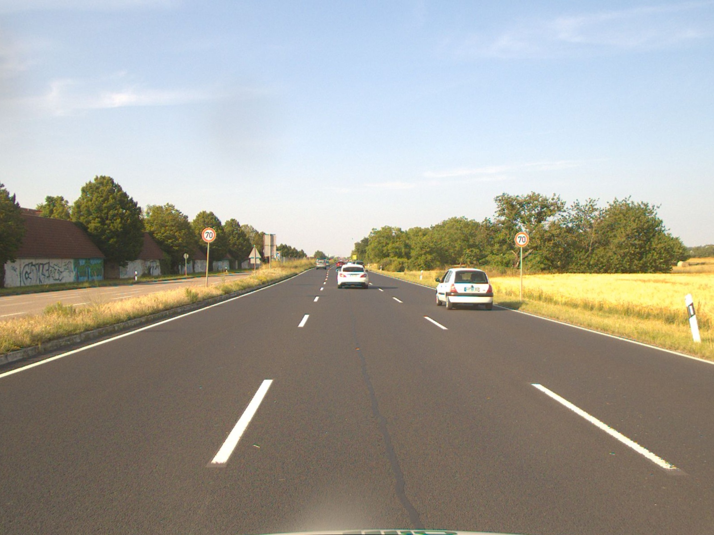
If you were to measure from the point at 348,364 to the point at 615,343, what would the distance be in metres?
6.37

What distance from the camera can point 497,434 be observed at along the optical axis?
21.7ft

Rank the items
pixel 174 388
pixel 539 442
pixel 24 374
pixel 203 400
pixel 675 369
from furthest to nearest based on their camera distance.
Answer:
pixel 675 369, pixel 24 374, pixel 174 388, pixel 203 400, pixel 539 442

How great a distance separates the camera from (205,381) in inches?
371

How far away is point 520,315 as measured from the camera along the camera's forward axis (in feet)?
72.3

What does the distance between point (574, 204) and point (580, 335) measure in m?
60.5

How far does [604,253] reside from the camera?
71.2 metres

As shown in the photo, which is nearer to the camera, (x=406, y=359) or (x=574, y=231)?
(x=406, y=359)

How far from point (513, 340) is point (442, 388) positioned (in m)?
5.91

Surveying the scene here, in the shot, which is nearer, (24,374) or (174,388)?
(174,388)

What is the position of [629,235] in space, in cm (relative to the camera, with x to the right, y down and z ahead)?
(2697, -301, 7103)

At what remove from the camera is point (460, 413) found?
7518mm

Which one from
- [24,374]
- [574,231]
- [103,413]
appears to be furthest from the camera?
[574,231]

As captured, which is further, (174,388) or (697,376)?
(697,376)

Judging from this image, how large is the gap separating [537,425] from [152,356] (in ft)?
22.6

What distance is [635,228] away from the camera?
70.8 meters

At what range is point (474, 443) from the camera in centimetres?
628

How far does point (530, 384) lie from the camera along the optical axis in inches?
370

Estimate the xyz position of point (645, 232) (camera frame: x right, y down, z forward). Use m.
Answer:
(28.65, -3.26, 71.28)

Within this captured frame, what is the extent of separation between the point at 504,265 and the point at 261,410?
7042 centimetres

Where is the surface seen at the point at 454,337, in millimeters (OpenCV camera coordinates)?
(2082, 1426, 15411)

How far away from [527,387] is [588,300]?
819 inches

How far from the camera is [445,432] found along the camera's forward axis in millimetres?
6659
